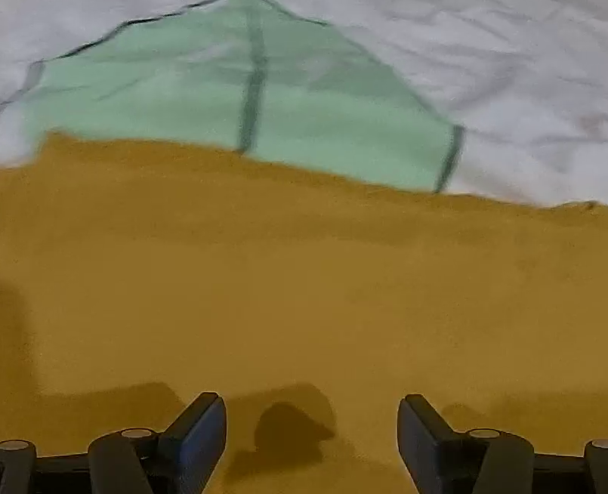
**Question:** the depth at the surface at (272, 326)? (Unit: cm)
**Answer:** 20.5cm

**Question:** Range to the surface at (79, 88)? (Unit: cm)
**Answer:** 27.1cm

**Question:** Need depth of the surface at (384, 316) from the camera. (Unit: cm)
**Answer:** 21.6cm

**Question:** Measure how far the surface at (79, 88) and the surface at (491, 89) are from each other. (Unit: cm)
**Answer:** 24.0cm

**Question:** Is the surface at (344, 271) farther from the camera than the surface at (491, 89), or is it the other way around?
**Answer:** the surface at (491, 89)

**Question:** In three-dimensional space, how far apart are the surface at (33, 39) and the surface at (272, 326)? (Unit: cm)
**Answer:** 23.4cm

